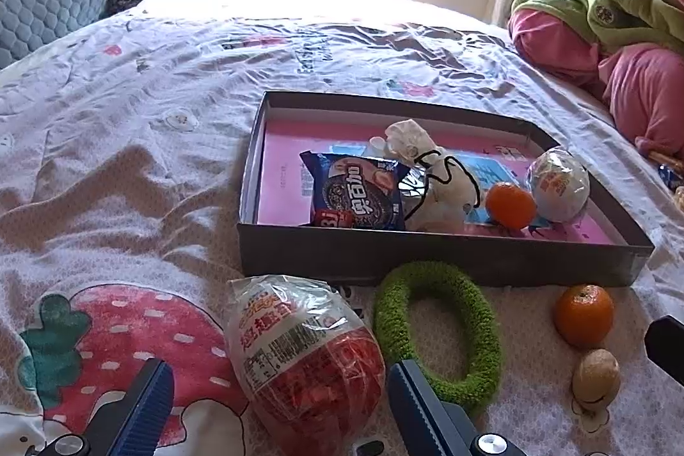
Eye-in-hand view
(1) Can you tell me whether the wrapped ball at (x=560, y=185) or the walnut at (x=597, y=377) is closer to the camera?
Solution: the walnut
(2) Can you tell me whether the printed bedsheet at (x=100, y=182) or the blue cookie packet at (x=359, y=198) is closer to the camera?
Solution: the blue cookie packet
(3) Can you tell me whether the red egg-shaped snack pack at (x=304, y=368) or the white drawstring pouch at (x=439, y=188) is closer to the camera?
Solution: the red egg-shaped snack pack
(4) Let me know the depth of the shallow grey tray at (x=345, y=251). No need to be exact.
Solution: 20 cm
